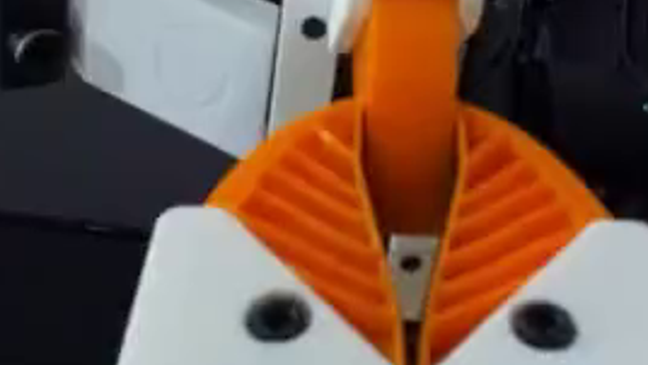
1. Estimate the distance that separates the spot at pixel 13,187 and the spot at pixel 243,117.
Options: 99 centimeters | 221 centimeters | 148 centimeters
221 centimeters
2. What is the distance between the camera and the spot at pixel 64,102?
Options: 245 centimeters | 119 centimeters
245 centimeters
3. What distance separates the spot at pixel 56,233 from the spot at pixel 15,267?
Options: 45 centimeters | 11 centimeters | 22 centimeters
11 centimeters
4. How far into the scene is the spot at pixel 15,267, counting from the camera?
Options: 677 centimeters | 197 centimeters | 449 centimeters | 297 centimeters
197 centimeters
